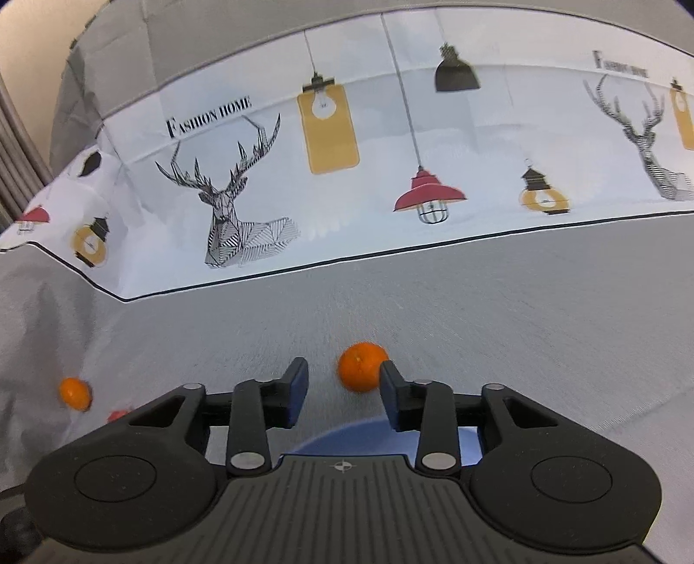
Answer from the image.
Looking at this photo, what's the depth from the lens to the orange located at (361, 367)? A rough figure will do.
0.22 m

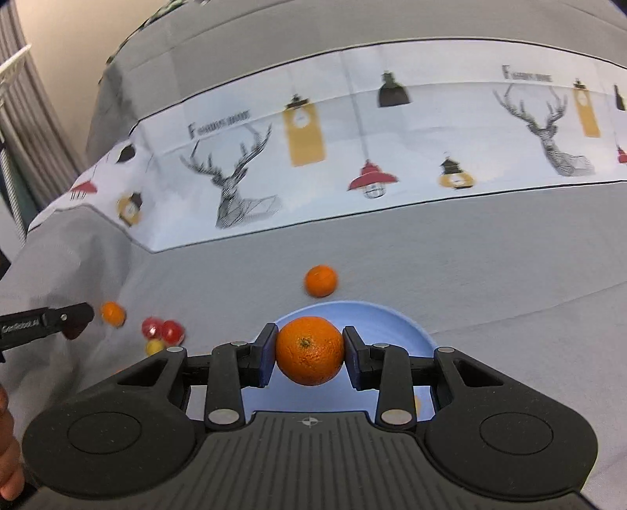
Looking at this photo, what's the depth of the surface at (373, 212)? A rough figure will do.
0.41 m

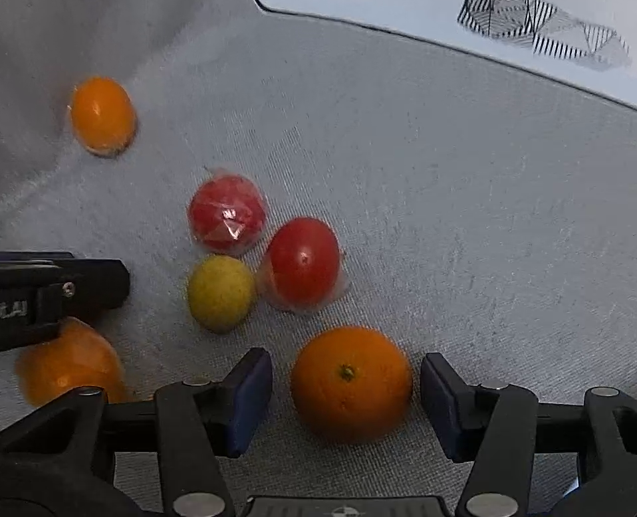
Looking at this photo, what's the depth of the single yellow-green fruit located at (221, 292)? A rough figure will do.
0.17 m

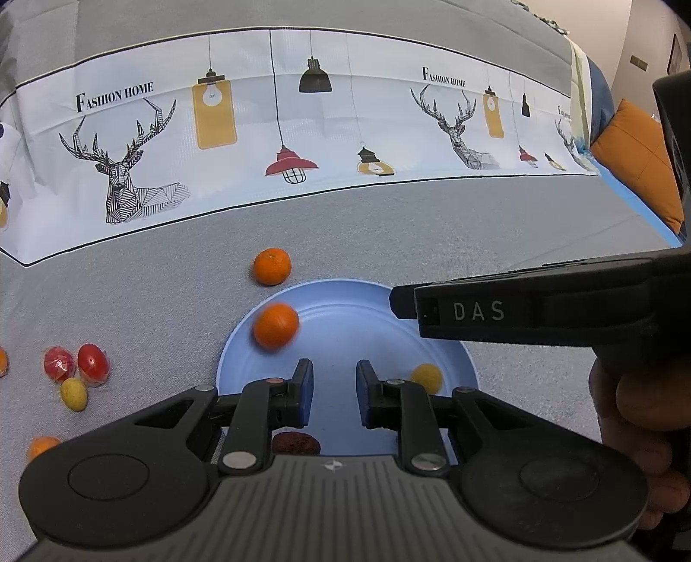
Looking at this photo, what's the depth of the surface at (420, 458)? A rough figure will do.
0.06 m

